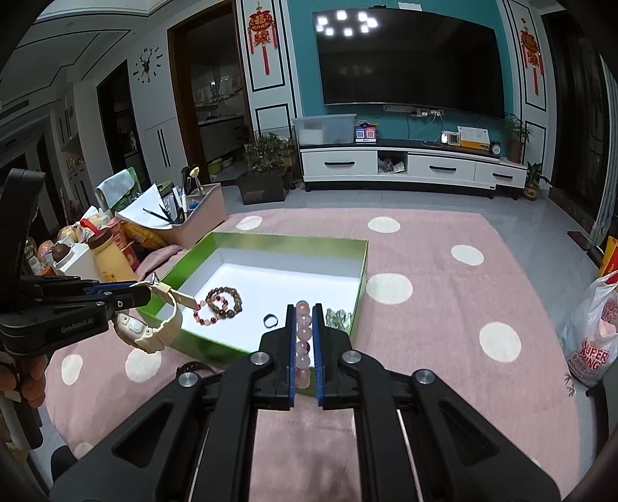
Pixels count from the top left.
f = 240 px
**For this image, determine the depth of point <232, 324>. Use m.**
That's 0.31 m.

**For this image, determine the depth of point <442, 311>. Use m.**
That's 0.29 m.

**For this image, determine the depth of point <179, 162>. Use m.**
That's 2.38 m.

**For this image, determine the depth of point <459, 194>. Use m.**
That's 1.66 m.

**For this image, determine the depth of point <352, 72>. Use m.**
That's 1.52 m.

